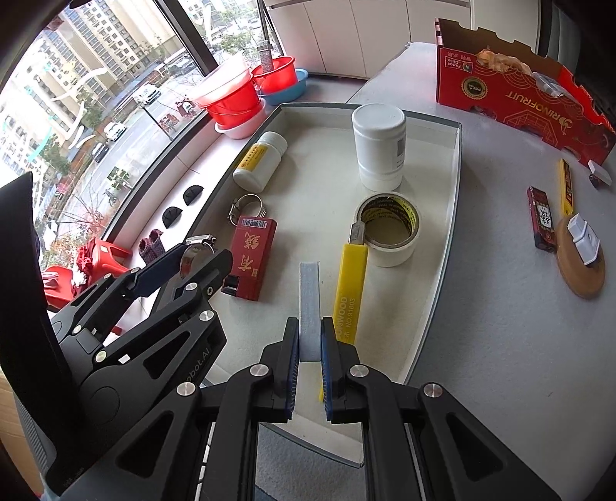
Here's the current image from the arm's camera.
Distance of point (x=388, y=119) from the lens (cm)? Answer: 13.4 centimeters
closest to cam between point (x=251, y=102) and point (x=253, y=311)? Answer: point (x=253, y=311)
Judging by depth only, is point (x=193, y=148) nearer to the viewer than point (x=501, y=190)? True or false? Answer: false
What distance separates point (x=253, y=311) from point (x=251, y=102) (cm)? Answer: 124.8 centimeters
